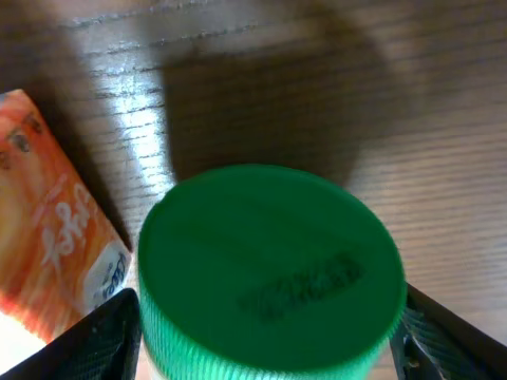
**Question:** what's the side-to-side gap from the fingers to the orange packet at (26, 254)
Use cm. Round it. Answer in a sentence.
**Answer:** The left/right gap between the gripper fingers and the orange packet at (26, 254) measures 5 cm to the left.

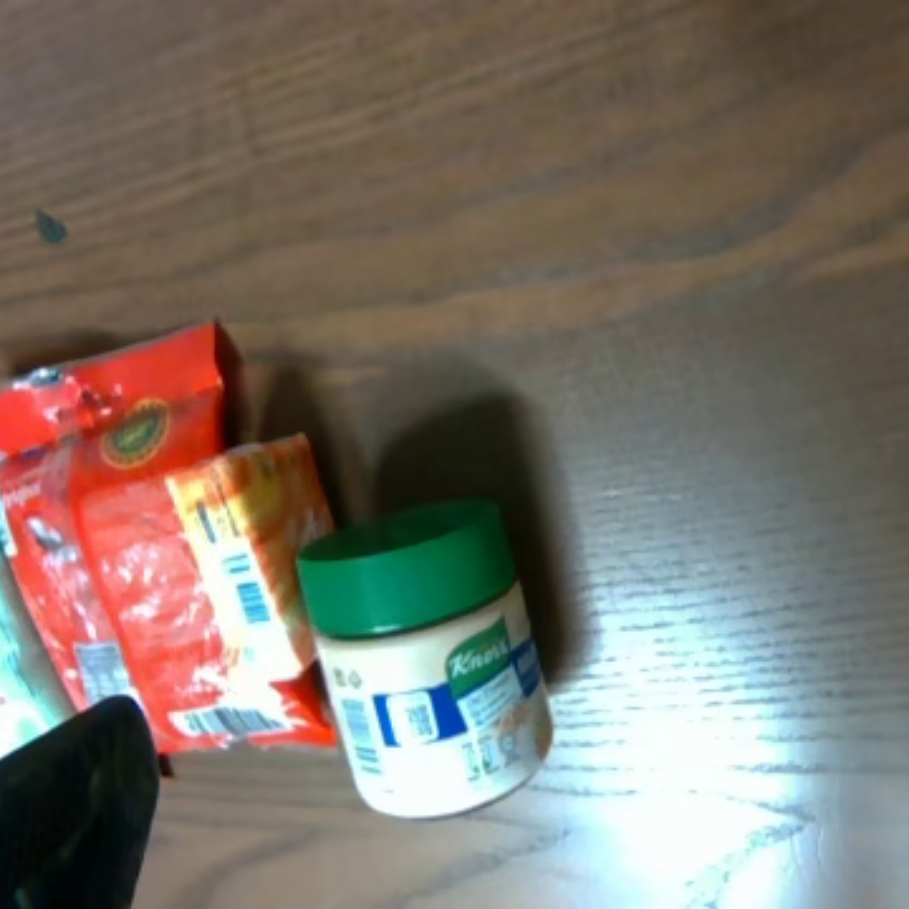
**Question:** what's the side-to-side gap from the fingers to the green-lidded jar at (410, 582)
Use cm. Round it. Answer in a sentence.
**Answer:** The left/right gap between the gripper fingers and the green-lidded jar at (410, 582) measures 4 cm to the left.

